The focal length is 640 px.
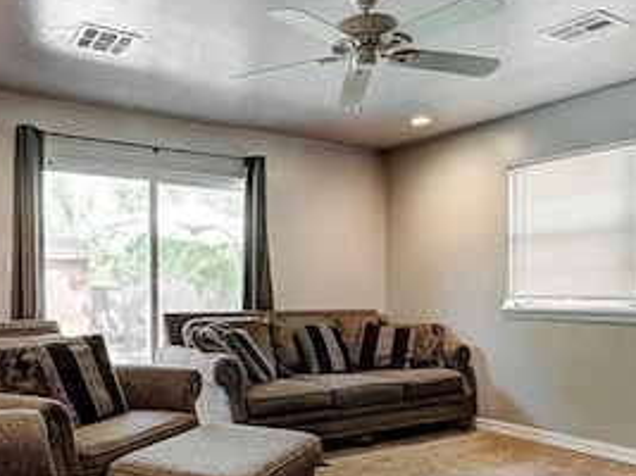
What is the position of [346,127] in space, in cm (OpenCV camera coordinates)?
(19, -86, 540)

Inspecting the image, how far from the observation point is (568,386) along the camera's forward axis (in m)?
4.63

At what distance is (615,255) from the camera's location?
4.61 m

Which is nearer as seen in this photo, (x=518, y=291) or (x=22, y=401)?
(x=22, y=401)

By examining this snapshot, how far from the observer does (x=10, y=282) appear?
158 inches

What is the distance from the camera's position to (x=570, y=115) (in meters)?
4.85

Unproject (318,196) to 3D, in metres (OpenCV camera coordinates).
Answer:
(-0.04, -0.34, 5.76)

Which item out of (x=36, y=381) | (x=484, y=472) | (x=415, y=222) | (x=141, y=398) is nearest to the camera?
(x=36, y=381)

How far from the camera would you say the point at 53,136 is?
169 inches

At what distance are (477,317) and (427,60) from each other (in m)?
2.66

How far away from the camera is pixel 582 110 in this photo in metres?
4.78

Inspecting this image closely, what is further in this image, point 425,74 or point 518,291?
point 518,291

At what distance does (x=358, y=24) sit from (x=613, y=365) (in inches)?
112

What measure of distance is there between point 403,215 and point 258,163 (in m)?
1.52

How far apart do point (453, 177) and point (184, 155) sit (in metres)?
2.24

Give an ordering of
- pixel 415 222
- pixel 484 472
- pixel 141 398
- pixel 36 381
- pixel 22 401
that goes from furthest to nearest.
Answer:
pixel 415 222 → pixel 484 472 → pixel 141 398 → pixel 36 381 → pixel 22 401

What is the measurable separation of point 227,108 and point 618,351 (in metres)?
3.13

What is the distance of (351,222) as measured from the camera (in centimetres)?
595

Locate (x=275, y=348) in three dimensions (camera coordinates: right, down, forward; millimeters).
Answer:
(-346, 855, 4764)

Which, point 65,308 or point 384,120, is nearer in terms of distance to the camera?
point 65,308

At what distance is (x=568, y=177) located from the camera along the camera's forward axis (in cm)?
490

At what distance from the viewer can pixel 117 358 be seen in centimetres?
460

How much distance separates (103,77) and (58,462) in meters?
2.65
